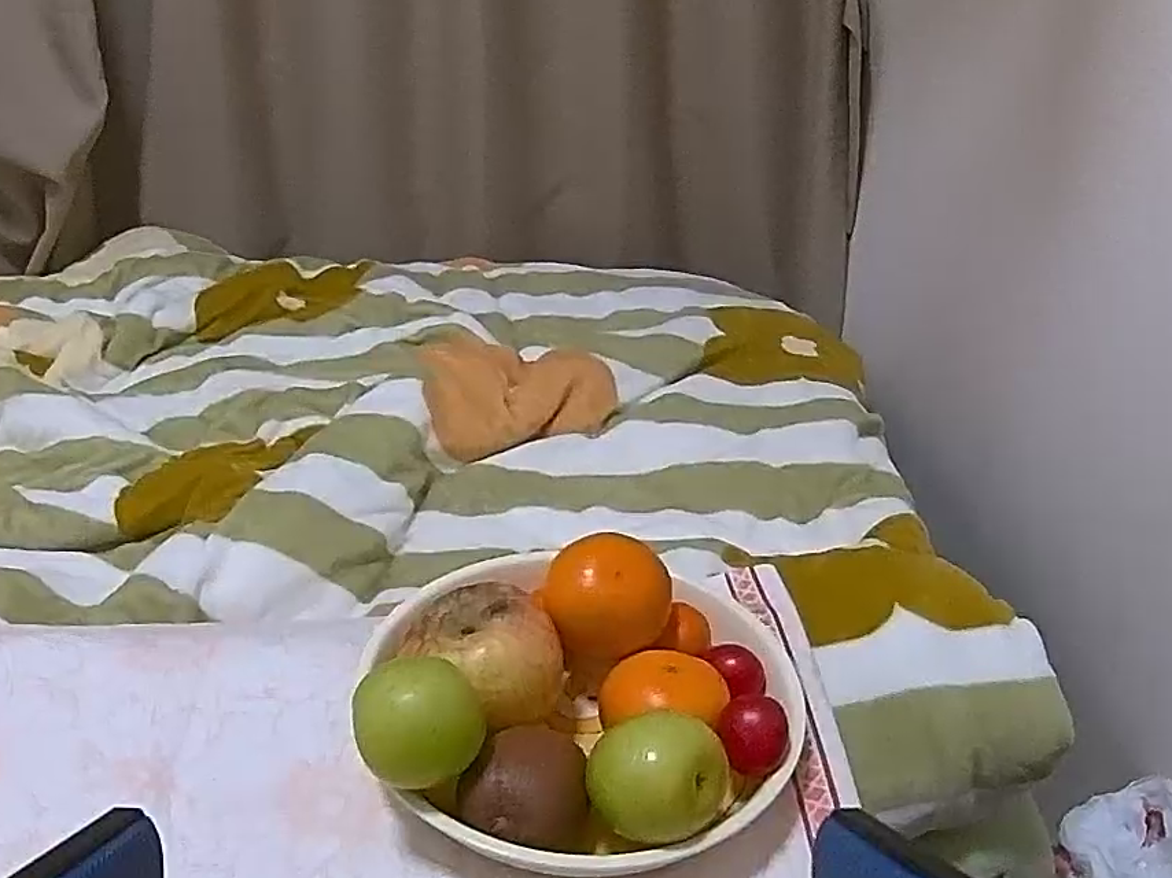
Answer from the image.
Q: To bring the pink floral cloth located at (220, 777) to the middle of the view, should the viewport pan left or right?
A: left
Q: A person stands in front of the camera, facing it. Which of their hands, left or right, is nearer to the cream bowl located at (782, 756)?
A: left
